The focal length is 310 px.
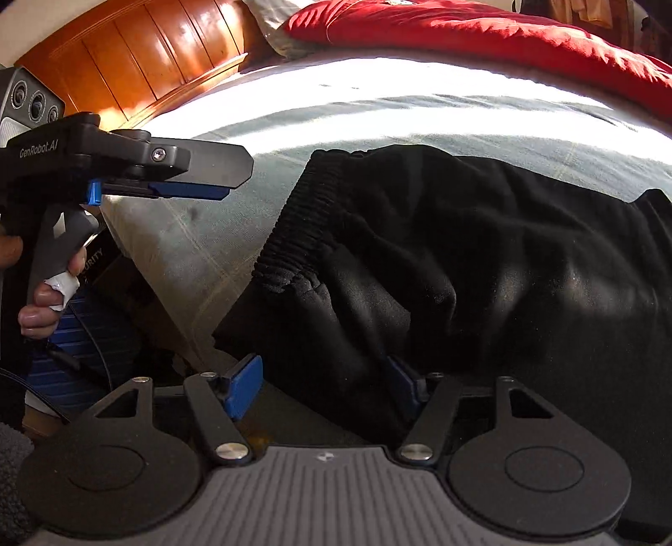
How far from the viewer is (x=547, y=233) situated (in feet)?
0.52

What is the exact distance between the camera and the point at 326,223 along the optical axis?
0.19 meters

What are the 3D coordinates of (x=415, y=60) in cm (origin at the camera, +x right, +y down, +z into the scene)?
(20.5, -53.0, 56.0)

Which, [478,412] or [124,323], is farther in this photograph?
[124,323]

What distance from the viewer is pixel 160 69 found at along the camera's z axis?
764mm

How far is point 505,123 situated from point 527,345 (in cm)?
32.6

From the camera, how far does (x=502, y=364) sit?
0.13 m

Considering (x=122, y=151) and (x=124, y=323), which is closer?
(x=122, y=151)

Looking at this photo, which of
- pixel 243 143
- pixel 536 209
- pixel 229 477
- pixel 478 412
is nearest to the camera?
pixel 229 477

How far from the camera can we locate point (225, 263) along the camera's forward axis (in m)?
0.26

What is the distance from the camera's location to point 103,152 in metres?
0.08

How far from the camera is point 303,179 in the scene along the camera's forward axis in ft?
0.71

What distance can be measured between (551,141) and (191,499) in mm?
424

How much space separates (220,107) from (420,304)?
0.71 metres

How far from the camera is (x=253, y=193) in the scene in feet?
1.05

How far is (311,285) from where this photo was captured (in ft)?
0.57

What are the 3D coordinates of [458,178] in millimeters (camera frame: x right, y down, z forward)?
(91, -77, 193)

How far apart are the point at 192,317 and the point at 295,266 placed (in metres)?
0.12

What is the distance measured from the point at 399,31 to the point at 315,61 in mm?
260

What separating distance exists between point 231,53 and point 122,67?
42.4 cm

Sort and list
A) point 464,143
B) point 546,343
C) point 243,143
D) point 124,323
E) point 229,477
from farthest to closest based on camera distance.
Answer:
1. point 124,323
2. point 243,143
3. point 464,143
4. point 546,343
5. point 229,477

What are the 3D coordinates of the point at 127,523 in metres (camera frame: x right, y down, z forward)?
(-0.034, 0.040, 0.034)

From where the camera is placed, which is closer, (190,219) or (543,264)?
(543,264)
